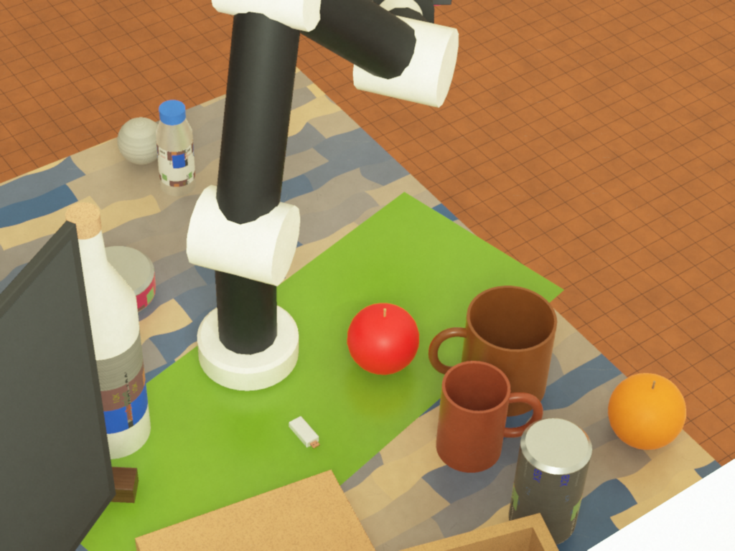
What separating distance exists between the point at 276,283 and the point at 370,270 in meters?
0.248

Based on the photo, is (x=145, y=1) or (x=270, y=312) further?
(x=145, y=1)

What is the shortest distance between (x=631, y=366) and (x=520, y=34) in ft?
3.297

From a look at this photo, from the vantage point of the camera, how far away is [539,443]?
1378 mm

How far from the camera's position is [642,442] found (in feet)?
4.906

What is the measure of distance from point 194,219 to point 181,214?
1.034 ft

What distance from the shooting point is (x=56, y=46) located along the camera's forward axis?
331.1 cm

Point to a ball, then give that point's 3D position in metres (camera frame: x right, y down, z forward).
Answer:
(138,140), at (-0.272, -0.160, 1.776)

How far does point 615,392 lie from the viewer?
1.514 m

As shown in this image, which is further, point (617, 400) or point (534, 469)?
point (617, 400)

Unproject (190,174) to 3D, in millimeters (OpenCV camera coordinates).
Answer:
(-209, -119, 1766)

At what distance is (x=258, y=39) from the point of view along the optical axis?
53.44 inches

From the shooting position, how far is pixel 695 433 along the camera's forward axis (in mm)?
2594

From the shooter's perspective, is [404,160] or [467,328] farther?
[404,160]

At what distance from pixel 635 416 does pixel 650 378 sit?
0.046 m

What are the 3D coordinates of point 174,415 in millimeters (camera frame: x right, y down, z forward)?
(-200, 145, 1543)

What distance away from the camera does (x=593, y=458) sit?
1.521 metres

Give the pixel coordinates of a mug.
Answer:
(474, 430)

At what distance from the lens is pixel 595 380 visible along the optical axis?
1.595 meters
